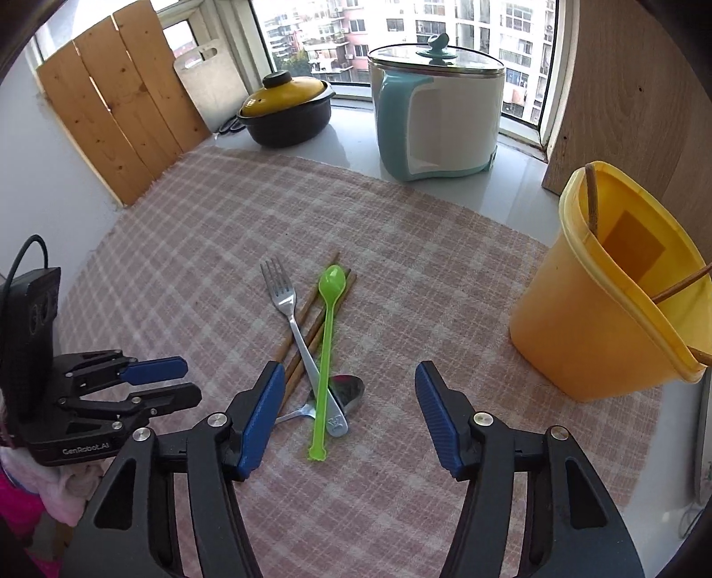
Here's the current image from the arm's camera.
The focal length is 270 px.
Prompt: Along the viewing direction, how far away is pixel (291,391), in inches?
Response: 8.4

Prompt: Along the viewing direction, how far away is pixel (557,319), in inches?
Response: 5.2

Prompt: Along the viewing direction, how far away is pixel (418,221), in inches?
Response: 11.0

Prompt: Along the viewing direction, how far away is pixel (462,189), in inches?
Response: 11.7

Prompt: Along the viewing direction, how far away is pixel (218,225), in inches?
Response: 13.0

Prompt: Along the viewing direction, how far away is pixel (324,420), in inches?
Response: 7.5

